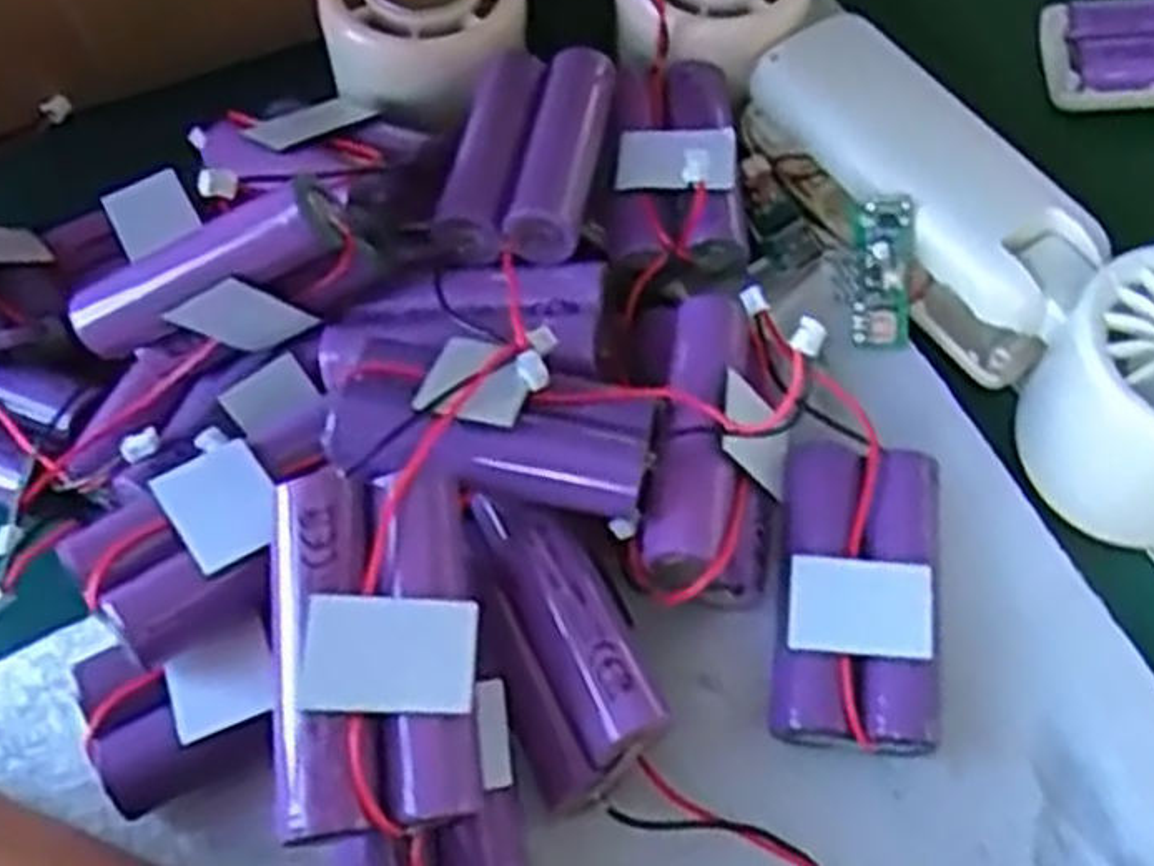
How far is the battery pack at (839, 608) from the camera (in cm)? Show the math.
Edges: (841, 443), (841, 743)
Real size ≈ 6.8 cm
Apparent size = 743 − 443 = 300 px
Focal length ≈ 1230 px
Distance from the camera = focal length × real size ÷ apparent size = 1230 × 6.8 ÷ 300 = 27.9 cm
